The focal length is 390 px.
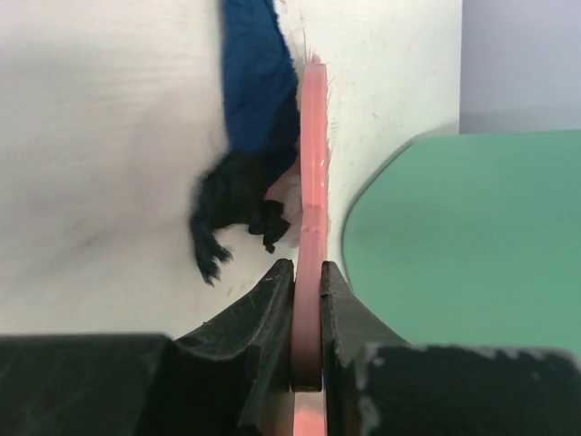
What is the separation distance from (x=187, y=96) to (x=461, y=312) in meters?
0.208

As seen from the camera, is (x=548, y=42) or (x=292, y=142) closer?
(x=292, y=142)

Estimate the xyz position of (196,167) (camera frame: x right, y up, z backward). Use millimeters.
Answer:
(-49, 26, -211)

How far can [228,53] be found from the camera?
21.2 cm

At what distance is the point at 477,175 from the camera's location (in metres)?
0.266

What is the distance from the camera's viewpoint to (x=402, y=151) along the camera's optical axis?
35.5 centimetres

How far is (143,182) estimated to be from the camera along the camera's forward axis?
19.2 centimetres

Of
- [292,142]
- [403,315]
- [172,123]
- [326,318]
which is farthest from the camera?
[403,315]

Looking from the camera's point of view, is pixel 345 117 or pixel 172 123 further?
pixel 345 117

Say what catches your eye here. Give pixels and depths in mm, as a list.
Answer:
- pink brush (313, 154): 148 mm
- dark blue scrap (252, 91): 220 mm

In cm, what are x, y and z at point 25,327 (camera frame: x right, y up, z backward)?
(-10.7, -4.4, -16.6)

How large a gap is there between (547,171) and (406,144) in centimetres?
13.8

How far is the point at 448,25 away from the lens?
0.387m

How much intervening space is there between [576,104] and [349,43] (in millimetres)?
305

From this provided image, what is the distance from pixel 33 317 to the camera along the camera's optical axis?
0.548 ft

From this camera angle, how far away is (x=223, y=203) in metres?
0.219

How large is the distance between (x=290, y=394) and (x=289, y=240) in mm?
162

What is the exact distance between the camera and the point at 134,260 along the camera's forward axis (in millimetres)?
194
